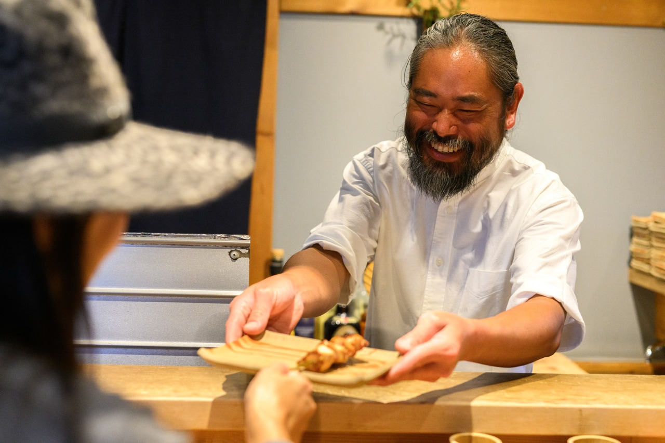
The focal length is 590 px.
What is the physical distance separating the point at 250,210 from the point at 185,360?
161 cm

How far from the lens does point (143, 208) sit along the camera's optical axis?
636 mm

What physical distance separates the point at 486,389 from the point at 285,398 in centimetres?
60

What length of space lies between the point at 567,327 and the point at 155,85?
7.95ft

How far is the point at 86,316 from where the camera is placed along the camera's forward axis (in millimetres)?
665

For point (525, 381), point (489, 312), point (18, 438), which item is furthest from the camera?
point (489, 312)

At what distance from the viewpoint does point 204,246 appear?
1.69 meters

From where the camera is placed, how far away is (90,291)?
5.45 ft

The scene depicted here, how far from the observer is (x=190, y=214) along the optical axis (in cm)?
321

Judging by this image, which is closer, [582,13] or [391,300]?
[391,300]

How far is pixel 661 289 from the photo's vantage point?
3158 mm

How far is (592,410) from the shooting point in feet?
4.18

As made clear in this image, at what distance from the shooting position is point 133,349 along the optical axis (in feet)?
5.65

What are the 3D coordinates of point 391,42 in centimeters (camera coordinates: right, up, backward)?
(34, 103, -335)

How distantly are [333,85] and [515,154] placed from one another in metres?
1.49

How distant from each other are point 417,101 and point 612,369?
7.76 ft

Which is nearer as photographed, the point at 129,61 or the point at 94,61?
the point at 94,61

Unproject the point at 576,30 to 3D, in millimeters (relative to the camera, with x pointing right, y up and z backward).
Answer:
(1406, 1097, -3369)

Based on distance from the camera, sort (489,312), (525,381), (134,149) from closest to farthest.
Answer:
(134,149) < (525,381) < (489,312)

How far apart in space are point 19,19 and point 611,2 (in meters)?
3.50

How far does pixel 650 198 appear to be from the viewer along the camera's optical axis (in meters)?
3.47

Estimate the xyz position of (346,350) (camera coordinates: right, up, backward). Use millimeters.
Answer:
(31, -290, -1312)

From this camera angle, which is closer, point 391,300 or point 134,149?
point 134,149
